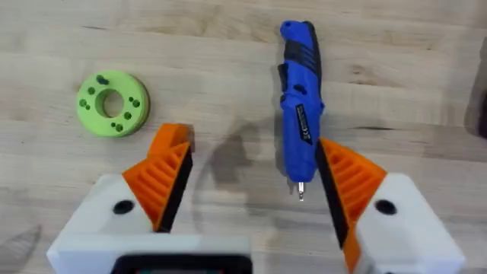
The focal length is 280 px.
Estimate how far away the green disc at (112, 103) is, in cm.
35.8
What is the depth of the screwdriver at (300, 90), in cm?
34.8
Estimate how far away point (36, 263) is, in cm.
37.7
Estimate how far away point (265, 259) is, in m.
0.375
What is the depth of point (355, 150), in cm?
37.8
